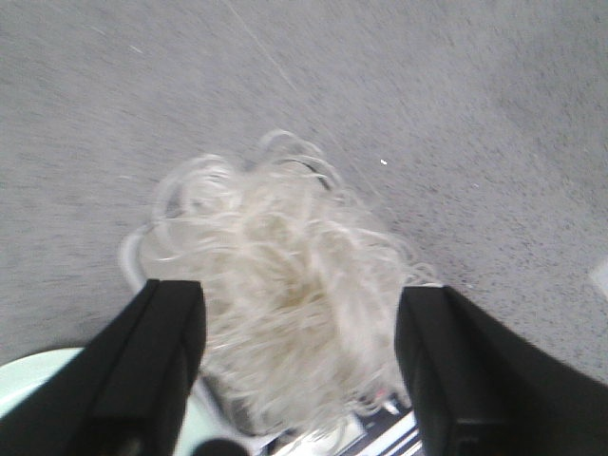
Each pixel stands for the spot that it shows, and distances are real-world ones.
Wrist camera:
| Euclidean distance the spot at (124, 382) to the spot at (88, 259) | 0.27 metres |
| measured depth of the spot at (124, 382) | 0.08 metres |
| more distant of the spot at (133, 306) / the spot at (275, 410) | the spot at (275, 410) |
